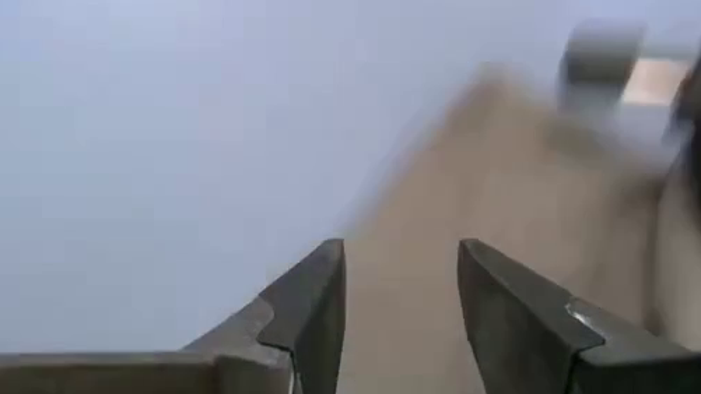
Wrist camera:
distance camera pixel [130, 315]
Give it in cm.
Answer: Approx. 18cm
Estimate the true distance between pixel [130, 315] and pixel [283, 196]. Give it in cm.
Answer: Approx. 8cm
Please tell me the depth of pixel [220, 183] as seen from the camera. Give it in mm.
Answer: Approx. 216mm
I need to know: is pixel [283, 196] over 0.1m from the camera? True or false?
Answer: True
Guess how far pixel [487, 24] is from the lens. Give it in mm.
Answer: Approx. 301mm
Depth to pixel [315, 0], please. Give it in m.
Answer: Approx. 0.30m
